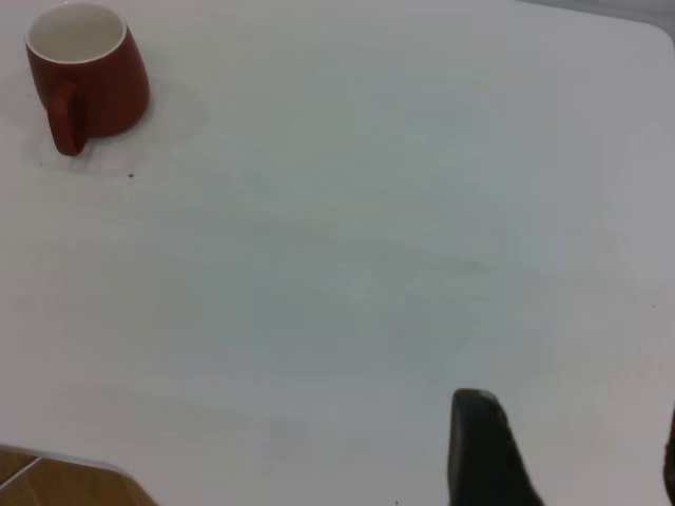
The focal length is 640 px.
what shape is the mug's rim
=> round
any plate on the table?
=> No, there's no plate on the table.
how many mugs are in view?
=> one
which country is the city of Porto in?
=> Portugal
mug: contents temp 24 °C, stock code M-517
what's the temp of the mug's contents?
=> 24 °C
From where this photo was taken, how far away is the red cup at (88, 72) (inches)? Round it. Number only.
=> 20
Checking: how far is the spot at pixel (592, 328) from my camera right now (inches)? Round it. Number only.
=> 20
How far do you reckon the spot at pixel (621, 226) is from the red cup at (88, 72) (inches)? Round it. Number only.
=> 18
